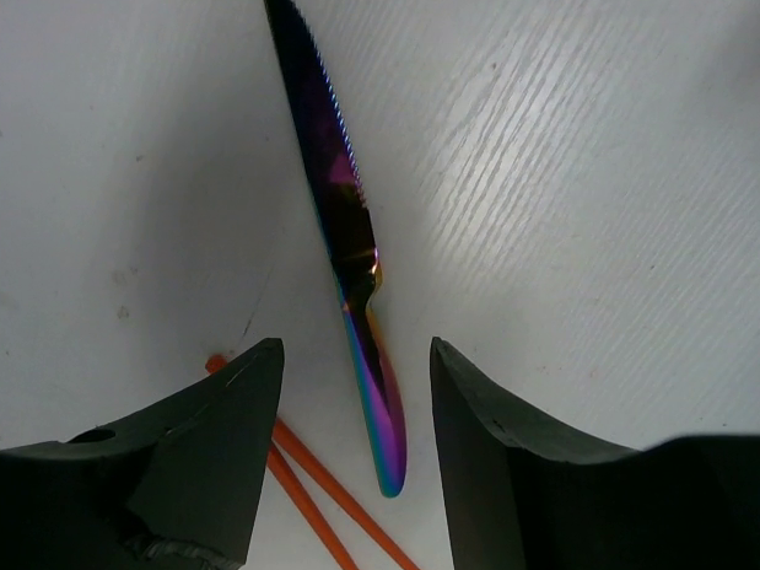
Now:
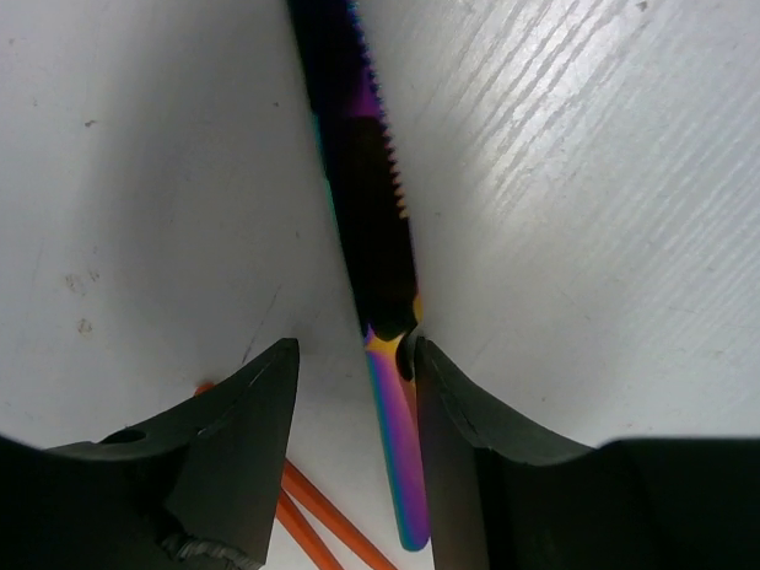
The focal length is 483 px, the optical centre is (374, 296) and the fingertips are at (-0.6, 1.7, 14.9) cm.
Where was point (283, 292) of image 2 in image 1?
[275, 275]
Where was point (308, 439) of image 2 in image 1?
[296, 396]
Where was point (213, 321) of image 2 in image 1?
[222, 301]
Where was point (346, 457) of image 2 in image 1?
[329, 410]
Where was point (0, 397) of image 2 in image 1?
[48, 380]
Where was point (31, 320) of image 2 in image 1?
[82, 310]
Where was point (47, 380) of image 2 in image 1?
[89, 362]
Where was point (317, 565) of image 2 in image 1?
[304, 515]
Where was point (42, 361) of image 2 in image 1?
[86, 346]
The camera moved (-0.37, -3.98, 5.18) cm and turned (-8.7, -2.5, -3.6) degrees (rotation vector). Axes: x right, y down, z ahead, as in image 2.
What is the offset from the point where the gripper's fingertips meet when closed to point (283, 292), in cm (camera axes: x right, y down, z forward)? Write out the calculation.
Same point in image 1: (275, 275)
Lens distortion: small
Corrected for the turn = (275, 275) rotated by (8.7, 2.5, 3.6) degrees = (299, 195)
Parallax in y = 195 − 292 = -97 px
Pixels from centre = 195 − 296 = -101 px
Depth = (focal length × move down − pixels from centre × move ahead) ÷ parallax = (483 × (-3.98) − (-101) × 5.18) ÷ (-97) = (-1922.34 − (-523.18)) ÷ (-97) = -1399.16 ÷ (-97) = 14.4 cm
Right of the camera = (x − centre x) × depth ÷ focal length = (283 − 374) × 14.4 ÷ 483 = -2.7 cm
Down from the camera = (y − centre y) × depth ÷ focal length = (292 − 296) × 14.4 ÷ 483 = -0.1 cm
Offset = (right, down, depth) − fingertips = (-2.7, -0.1, 14.4) − (-0.6, 1.7, 14.9) = (-2.1, -1.8, -0.5) cm
Between the fingers? maybe
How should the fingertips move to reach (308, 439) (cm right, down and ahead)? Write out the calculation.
Same point in image 1: (296, 396)
Lens distortion: small
Corrected for the turn = (296, 396) rotated by (8.7, 2.5, 3.6) degrees = (315, 317)
Parallax in y = 317 − 439 = -122 px
Pixels from centre = 317 − 296 = 21 px
Depth = (focal length × move down − pixels from centre × move ahead) ÷ parallax = (483 × (-3.98) − 21 × 5.18) ÷ (-122) = (-1922.34 − 108.78) ÷ (-122) = -2031.12 ÷ (-122) = 16.6 cm
Right of the camera = (x − centre x) × depth ÷ focal length = (308 − 374) × 16.6 ÷ 483 = -2.3 cm
Down from the camera = (y − centre y) × depth ÷ focal length = (439 − 296) × 16.6 ÷ 483 = 4.9 cm
Offset = (right, down, depth) − fingertips = (-2.3, 4.9, 16.6) − (-0.6, 1.7, 14.9) = (-1.7, 3.2, 1.7) cm
Between the fingers? no
